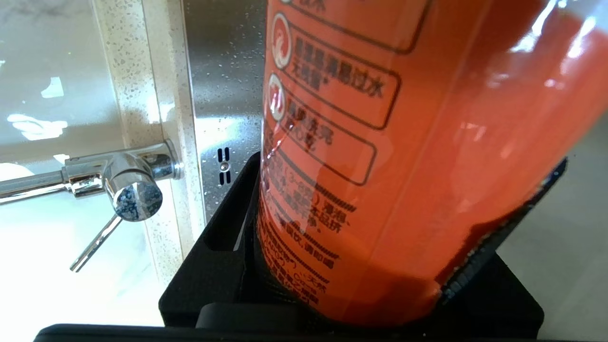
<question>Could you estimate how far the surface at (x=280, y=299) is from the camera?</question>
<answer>7.5 cm</answer>
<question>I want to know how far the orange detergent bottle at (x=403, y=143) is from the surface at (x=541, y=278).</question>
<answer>33.2 cm</answer>
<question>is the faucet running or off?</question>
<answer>looks off, no water visible</answer>
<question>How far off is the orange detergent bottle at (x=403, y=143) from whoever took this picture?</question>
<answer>4.6 cm</answer>
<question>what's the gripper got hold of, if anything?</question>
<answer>an orange printed container</answer>
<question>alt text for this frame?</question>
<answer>Close-up of an orange container with printed labels in front of a sink with a chrome faucet.</answer>
